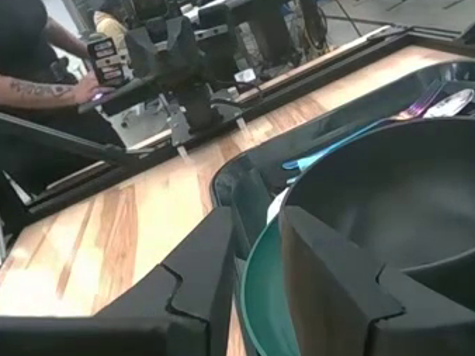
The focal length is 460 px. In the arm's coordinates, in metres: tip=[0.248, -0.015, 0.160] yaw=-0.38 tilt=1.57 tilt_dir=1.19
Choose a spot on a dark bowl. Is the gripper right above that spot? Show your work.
Dark bowl: at (430, 190)
Spot straight below the gripper: below the image
Offset right in the image ≈ 0.099 m
Offset up in the image ≈ 0.196 m
Image right, in the arm's axes = (cos(yaw), sin(yaw)) = (cos(-0.38), sin(-0.38)) = (0.929, -0.371)
Image up, in the arm's axes = (-sin(yaw), cos(yaw)) = (0.371, 0.929)
Move = offset right * image right + offset up * image up = 0.099 * (0.929, -0.371) + 0.196 * (0.371, 0.929) = (0.165, 0.145) m
Goal = tip + move = (0.248, -0.015) + (0.165, 0.145) = (0.413, 0.130) m
Length of the move = sqrt(0.165^2 + 0.145^2) = 0.220 m
Lined up (within 0.02 m)? 0.220 >= 0.02, so no
